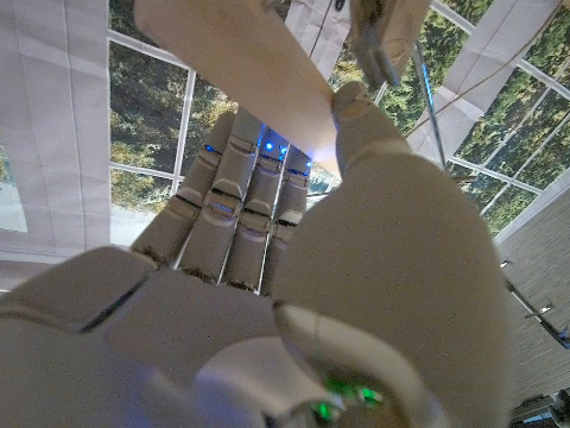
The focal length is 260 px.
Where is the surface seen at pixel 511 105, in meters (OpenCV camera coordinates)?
(0.500, -0.222, 0.622)

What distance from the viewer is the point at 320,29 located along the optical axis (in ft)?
1.377

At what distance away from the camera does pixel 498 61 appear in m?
0.547

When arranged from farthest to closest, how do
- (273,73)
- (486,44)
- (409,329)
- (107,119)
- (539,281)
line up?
(539,281) → (486,44) → (107,119) → (273,73) → (409,329)

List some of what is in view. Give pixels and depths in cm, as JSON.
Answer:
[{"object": "stick", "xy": [232, 65], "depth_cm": 8.7}]

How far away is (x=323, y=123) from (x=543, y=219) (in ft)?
7.109

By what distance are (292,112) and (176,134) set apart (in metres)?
0.423

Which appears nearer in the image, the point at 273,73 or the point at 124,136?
the point at 273,73

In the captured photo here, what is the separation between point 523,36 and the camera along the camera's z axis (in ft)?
1.743

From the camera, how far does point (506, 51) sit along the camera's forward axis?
0.541 metres

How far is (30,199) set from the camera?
0.482m

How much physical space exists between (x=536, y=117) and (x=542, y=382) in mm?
1640

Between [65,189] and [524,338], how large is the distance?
2.302 meters

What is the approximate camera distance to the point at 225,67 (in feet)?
0.287

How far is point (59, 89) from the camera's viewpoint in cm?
38.8

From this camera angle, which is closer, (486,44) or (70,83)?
(70,83)

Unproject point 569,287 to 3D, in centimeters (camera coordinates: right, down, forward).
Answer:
(155.0, 37.3, 151.9)

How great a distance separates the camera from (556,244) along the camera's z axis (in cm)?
159.1
